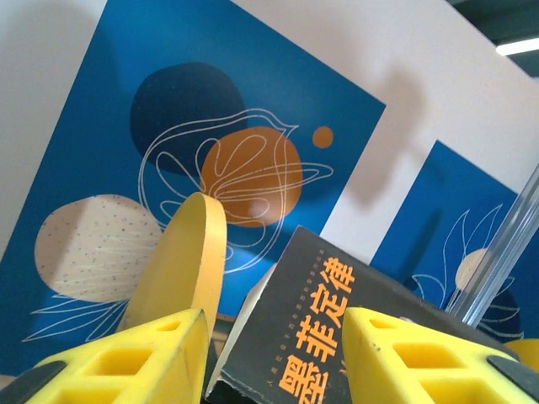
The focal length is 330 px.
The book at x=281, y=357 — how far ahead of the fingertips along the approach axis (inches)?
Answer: To be level with the book at x=281, y=357, the gripper must still advance 2.8 in.
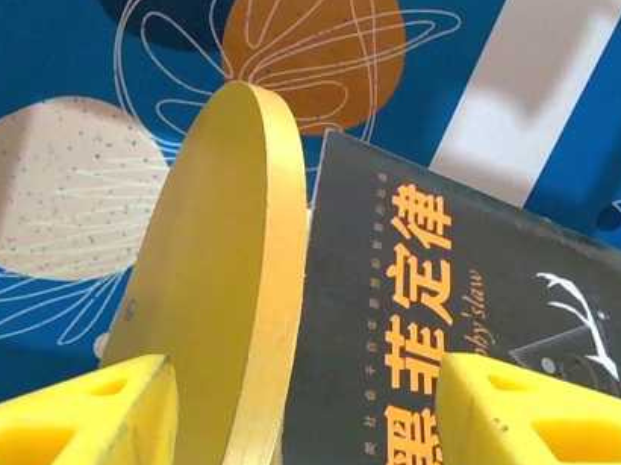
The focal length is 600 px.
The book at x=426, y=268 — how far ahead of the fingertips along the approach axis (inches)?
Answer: To be level with the book at x=426, y=268, the gripper must still advance 4.6 in.
